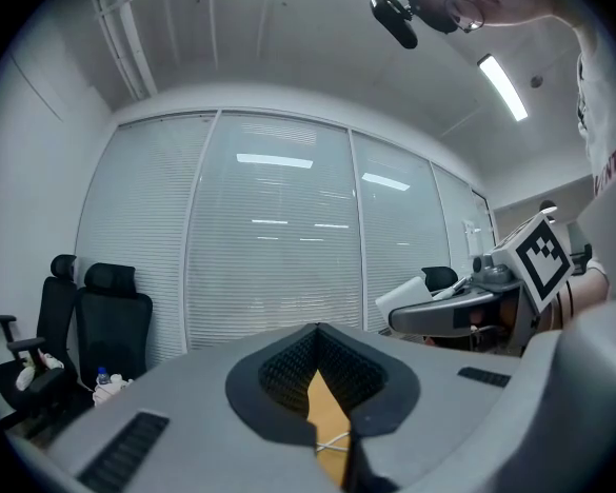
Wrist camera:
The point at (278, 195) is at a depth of 92.6 cm.
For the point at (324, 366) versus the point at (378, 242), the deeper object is the point at (378, 242).
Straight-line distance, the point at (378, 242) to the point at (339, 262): 32.4 cm.
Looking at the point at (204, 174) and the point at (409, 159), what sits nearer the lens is the point at (204, 174).
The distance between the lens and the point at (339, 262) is 94.0 cm.
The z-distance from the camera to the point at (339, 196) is 101.6 cm.
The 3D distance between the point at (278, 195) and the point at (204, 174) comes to 48.9 cm.
